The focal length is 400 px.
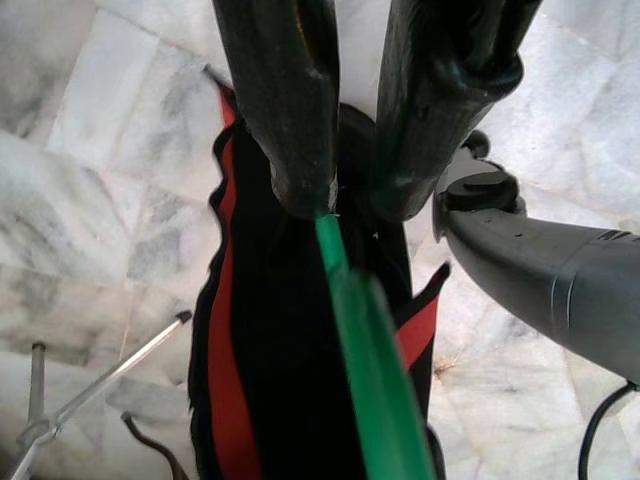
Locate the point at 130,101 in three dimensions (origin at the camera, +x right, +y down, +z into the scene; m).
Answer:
(-0.351, -0.267, 0.735)

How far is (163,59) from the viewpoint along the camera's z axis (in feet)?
2.294

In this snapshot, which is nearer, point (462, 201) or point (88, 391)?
point (462, 201)

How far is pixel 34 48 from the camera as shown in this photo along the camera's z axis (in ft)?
2.306

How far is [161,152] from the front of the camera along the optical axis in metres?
0.777

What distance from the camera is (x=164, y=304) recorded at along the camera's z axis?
3.122 feet

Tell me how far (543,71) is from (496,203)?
0.423 meters

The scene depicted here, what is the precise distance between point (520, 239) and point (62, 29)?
31.44 inches

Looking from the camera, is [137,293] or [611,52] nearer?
[611,52]

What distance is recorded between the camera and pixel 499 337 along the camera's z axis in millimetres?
938

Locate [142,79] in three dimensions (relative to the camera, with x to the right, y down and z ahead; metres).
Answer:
(-0.321, -0.300, 0.717)

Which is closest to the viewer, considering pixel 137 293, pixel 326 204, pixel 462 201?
pixel 326 204

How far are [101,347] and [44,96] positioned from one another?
61.8 centimetres

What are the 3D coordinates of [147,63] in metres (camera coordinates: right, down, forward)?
(-0.306, -0.323, 0.704)

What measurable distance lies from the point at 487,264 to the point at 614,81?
566 mm

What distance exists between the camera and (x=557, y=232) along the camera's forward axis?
0.311 metres

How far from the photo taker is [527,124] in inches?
27.94

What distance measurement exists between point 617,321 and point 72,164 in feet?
2.969

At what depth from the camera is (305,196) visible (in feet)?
0.278

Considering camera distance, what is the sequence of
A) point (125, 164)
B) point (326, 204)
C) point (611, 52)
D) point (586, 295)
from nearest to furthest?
point (326, 204) → point (586, 295) → point (611, 52) → point (125, 164)

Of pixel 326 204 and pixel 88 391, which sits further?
pixel 88 391

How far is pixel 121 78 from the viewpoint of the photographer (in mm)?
718

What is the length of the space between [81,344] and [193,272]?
0.404 metres
